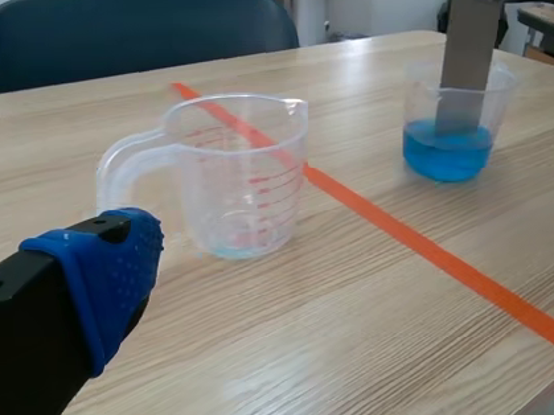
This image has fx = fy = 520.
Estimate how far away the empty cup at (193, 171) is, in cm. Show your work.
Physical size ≈ 11.9 cm
Opposite edges: (100, 164), (302, 181)
Size in pixels = √((302 − 100)² + (181 − 164)²) = 203 px
Distance from the camera = focal length × physical size ÷ size in pixels = 520 × 11.9 ÷ 203 = 30.5 cm
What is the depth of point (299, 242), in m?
0.37
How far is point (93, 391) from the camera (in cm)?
25.5
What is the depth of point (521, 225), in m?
0.41
